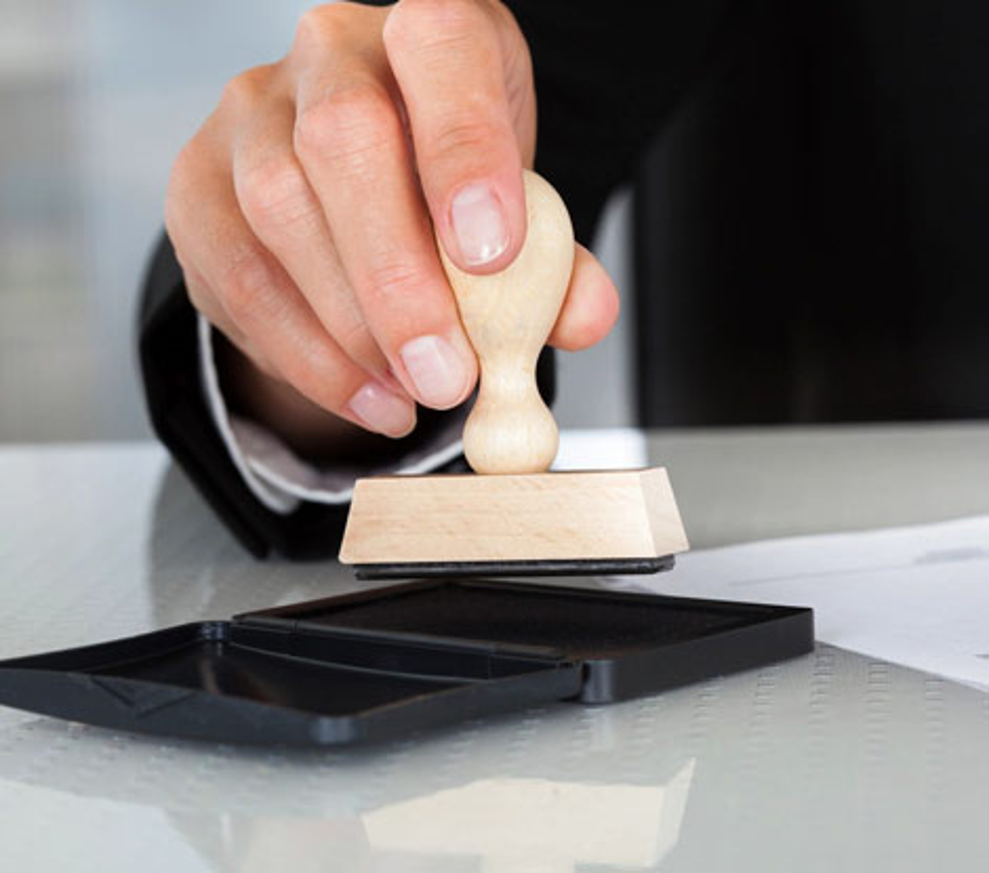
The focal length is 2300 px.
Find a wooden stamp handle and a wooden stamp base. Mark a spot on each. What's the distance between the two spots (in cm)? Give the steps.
Wooden stamp handle: at (516, 339), depth ≈ 47.4 cm
Wooden stamp base: at (514, 522), depth ≈ 44.5 cm
Offset across the image ≈ 3.7 cm
Depth offset = 47.4 − 44.5 = 2.9 cm
Total distance = √(offset across the image² + depth offset²) = √(3.7² + 2.9²) = 4.7 cm
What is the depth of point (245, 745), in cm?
38.1
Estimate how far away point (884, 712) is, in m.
0.40
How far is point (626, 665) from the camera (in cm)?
40.2
